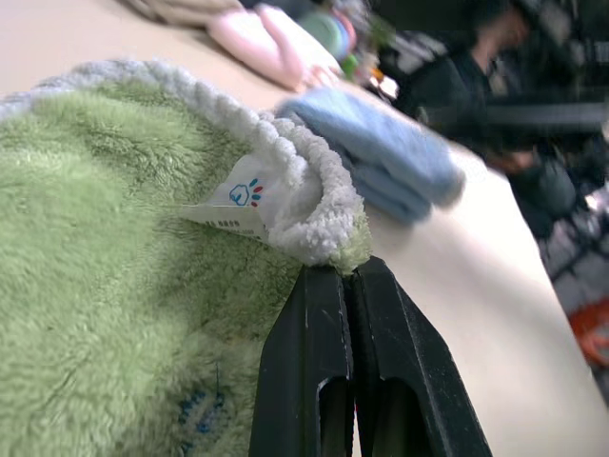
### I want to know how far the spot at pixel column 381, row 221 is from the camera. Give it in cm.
About 28.6 cm.

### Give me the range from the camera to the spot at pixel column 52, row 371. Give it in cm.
About 7.3 cm.

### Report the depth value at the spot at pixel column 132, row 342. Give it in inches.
About 3.3 in.

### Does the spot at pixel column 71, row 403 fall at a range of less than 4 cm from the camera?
No.

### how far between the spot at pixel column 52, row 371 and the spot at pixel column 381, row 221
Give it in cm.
About 24.1 cm.

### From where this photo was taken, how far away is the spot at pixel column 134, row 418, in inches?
About 2.9 in.

